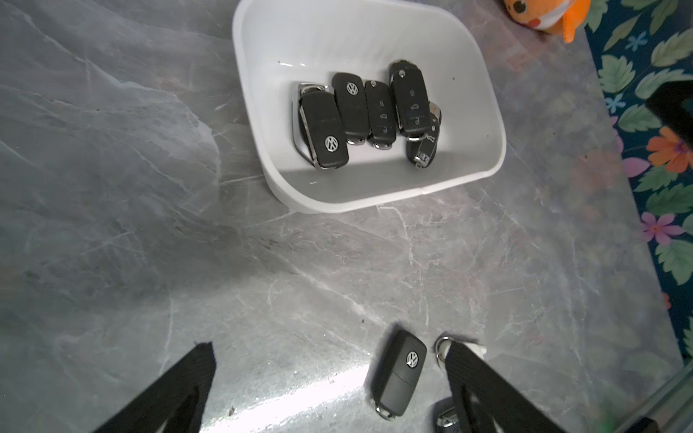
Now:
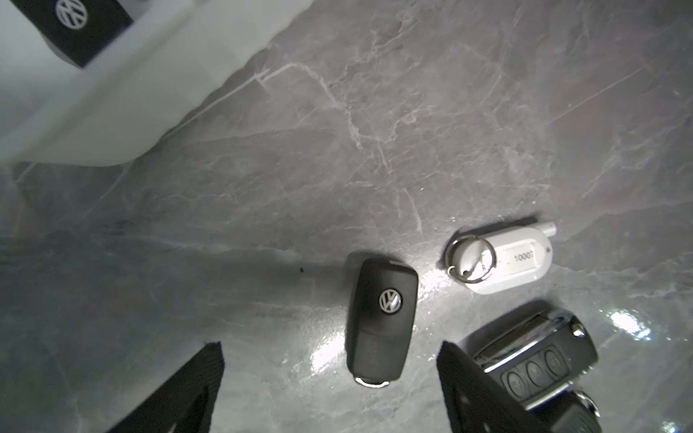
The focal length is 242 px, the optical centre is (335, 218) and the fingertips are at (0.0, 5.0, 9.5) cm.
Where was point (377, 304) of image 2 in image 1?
[406, 358]
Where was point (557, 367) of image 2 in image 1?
out of view
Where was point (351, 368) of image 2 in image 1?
[378, 398]
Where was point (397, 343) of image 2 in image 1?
[409, 389]
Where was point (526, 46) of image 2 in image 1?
[485, 254]
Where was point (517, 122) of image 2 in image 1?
[476, 287]
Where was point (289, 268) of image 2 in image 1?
[356, 317]
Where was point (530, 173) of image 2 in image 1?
[478, 316]
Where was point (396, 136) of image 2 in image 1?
[428, 268]
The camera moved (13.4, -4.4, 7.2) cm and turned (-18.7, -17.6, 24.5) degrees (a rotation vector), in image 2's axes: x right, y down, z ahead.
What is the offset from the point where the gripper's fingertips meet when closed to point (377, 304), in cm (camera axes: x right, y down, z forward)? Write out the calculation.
Same point in image 1: (406, 358)
Lens distortion: small
Corrected for the turn = (406, 358) rotated by (18.7, 17.6, -24.5) degrees = (524, 224)
Disparity in x = 524 − 377 = 147 px
Pixels from centre = 524 − 335 = 189 px
Depth = (focal length × move right − pixels from centre × move ahead) / disparity = (242 × 13.4 − 189 × 7.2) / 147 = (3242.8 − 1360.8) / 147 = 1882 / 147 = 12.8 cm
Right of the camera ≈ 2.2 cm
Down from the camera ≈ 4.3 cm
Offset = (right, down, depth) − fingertips = (2.2, 4.3, 12.8) − (0.0, 5.0, 9.5) = (2.2, -0.7, 3.3) cm
Between the fingers? no
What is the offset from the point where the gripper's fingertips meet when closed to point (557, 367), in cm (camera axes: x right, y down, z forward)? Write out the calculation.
Same point in image 1: out of view, so can't triangulate
Depth ≈ 13.2 cm
Right of the camera ≈ 12.2 cm
Down from the camera ≈ 7.6 cm
Offset = (right, down, depth) − fingertips = (12.2, 7.6, 13.2) − (0.0, 5.0, 9.5) = (12.2, 2.6, 3.7) cm
Between the fingers? no
